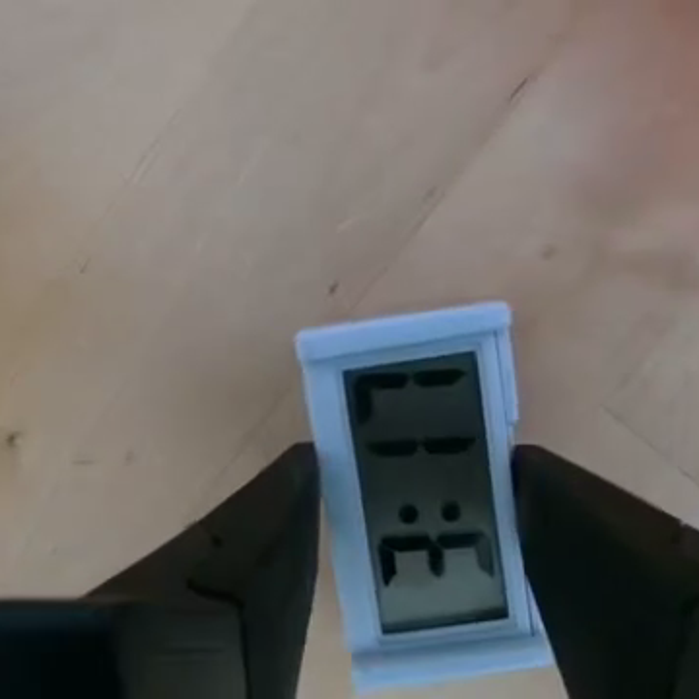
- fingertip-to-grey display seen at 432,494 distance: 0.6 cm
